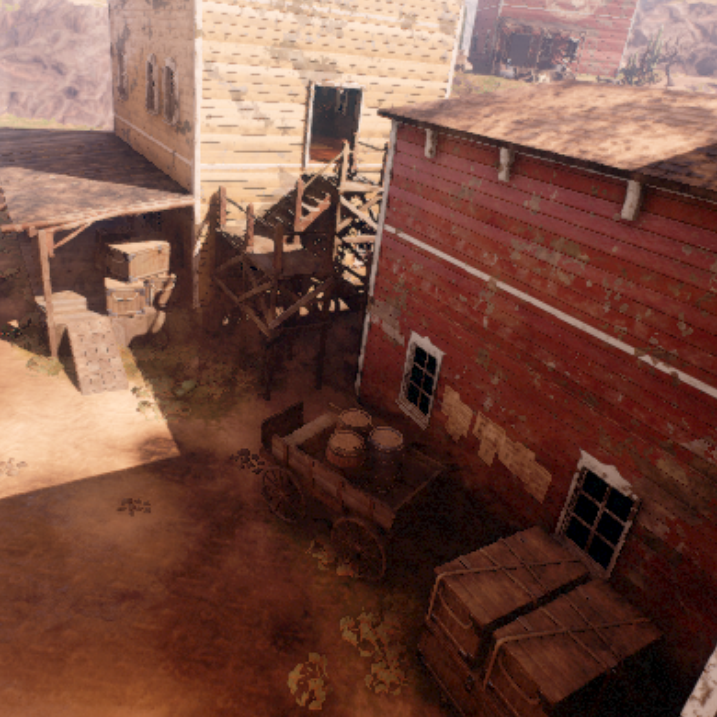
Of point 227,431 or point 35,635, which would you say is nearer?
point 35,635

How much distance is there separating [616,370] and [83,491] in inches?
374

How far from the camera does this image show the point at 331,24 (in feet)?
49.0

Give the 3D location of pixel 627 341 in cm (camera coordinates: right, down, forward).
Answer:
(339, -25, 769)

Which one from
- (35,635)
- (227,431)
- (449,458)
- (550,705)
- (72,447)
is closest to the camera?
(550,705)

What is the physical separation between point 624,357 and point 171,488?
842 centimetres

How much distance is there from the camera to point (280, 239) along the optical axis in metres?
12.7

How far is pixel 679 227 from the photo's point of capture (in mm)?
6889

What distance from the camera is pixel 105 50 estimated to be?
163ft

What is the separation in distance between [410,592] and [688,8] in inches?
2655

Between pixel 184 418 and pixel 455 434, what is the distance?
21.0 ft

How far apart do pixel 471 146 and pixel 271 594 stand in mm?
7919

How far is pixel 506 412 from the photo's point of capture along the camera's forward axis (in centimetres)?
972

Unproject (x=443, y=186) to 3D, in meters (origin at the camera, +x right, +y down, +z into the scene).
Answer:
(1.44, -2.96, 10.00)

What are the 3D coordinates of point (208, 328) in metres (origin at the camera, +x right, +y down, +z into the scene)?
(-4.52, -0.94, 17.32)

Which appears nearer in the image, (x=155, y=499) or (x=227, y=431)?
(x=155, y=499)

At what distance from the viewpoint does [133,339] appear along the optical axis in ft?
52.7

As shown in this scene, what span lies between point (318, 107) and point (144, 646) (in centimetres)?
2084

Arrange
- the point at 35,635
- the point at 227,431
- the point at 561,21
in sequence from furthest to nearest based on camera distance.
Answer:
the point at 561,21 > the point at 227,431 > the point at 35,635

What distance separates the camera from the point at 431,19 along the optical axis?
16411mm

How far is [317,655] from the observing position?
885cm

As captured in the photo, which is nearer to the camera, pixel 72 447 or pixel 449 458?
pixel 449 458

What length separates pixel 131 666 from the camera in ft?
27.5
